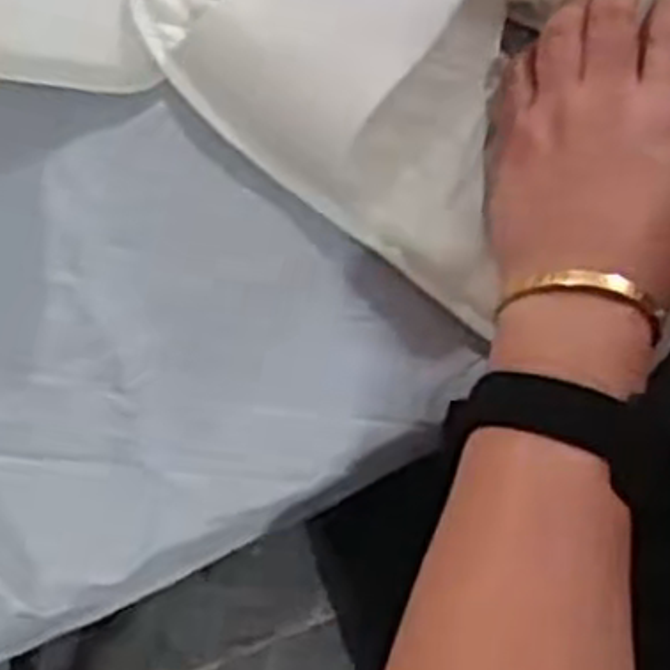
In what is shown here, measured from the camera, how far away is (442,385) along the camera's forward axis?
0.491 metres

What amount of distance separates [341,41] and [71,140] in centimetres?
12.1

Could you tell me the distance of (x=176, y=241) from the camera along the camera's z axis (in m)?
0.499

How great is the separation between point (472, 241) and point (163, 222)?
0.125 m

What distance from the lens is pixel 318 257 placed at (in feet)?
1.625

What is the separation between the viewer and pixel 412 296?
492 mm

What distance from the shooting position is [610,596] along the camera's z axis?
39.8 cm

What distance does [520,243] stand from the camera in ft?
1.523

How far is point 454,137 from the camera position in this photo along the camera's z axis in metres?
0.494

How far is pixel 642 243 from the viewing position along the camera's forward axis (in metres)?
0.439

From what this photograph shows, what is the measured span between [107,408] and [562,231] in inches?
7.36

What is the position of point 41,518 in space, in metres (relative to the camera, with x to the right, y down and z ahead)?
(-0.111, 0.068, 0.479)

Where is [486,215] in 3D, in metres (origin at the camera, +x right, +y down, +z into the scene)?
(0.059, -0.047, 0.477)

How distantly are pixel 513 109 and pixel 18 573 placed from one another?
258 millimetres

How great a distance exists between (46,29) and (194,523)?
206 mm

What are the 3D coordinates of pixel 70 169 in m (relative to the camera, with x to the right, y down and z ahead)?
(-0.111, -0.069, 0.510)

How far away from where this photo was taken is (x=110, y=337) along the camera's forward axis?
48.9 cm
